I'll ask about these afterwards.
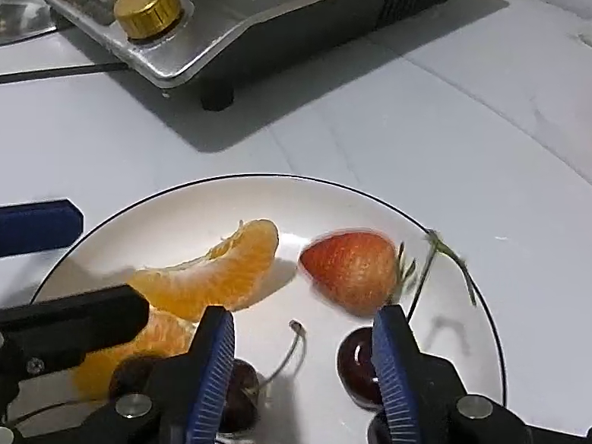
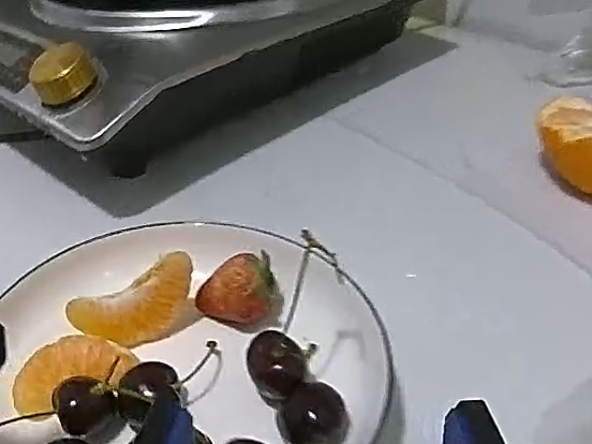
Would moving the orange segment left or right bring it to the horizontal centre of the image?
Right.
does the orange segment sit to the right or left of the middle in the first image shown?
Left.
